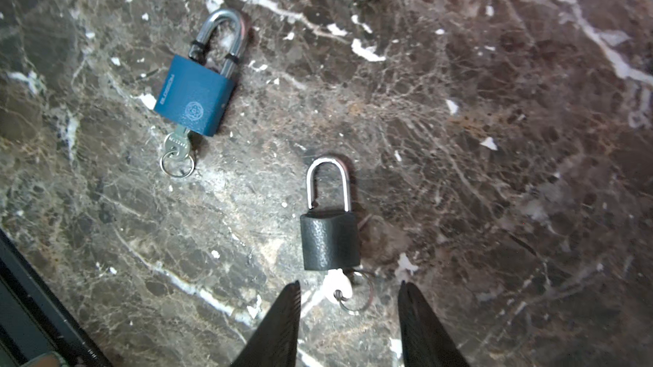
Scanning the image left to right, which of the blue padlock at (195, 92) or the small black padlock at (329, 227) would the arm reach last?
the small black padlock
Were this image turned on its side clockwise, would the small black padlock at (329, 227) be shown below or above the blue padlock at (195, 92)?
below
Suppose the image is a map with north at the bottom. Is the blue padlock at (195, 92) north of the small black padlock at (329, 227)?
no
